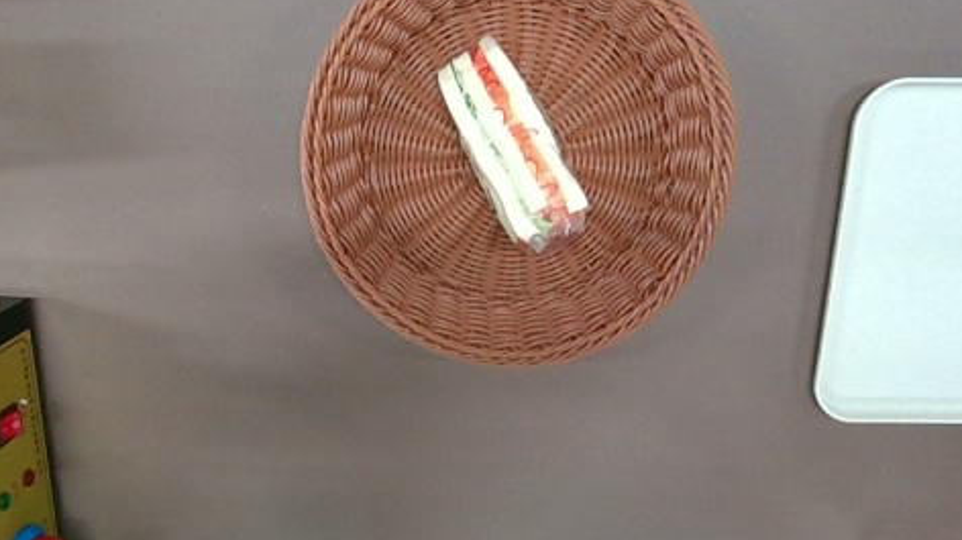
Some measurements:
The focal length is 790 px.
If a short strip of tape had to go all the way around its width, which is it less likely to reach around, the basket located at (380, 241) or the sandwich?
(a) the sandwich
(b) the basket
b

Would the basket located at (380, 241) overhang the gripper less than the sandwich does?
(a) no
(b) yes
a

